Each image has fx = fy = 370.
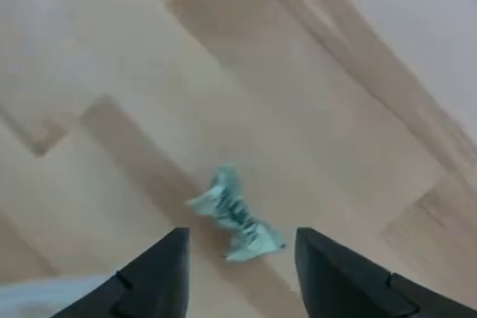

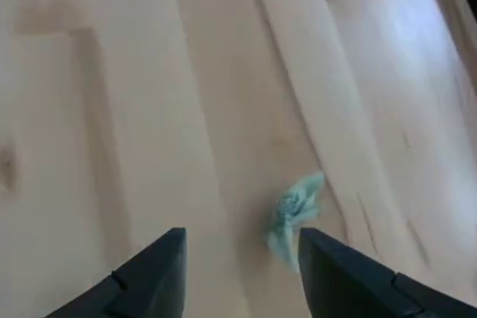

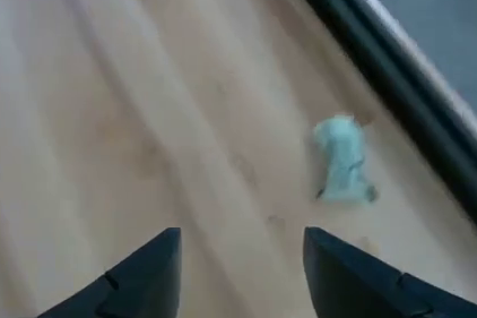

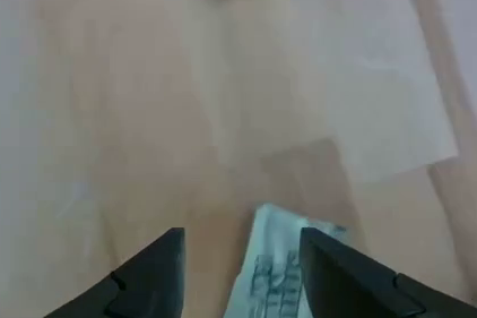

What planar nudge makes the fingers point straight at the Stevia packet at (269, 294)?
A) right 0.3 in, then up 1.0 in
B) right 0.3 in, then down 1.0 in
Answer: B
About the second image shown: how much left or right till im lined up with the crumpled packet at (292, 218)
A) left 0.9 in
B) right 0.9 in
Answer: B
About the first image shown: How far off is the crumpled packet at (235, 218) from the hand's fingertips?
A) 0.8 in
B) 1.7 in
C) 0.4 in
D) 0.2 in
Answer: B
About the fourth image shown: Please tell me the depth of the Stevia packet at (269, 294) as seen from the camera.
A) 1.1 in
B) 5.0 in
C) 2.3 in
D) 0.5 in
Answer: B
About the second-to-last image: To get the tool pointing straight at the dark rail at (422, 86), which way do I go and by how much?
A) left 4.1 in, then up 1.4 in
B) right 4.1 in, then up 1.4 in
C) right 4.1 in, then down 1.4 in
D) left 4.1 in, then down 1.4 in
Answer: B
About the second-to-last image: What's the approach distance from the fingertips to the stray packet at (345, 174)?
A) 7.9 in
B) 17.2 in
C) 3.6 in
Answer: C
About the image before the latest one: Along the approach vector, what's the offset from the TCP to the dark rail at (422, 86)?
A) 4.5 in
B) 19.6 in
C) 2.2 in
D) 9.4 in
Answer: A
